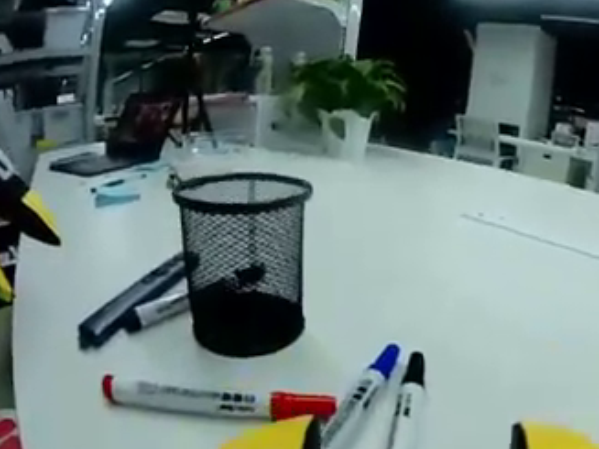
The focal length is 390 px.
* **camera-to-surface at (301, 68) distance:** 109 cm
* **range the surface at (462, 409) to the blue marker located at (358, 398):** 6 cm
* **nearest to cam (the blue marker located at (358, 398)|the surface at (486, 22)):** The blue marker located at (358, 398)
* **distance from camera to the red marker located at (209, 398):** 18 cm
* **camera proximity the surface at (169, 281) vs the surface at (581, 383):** The surface at (581, 383)
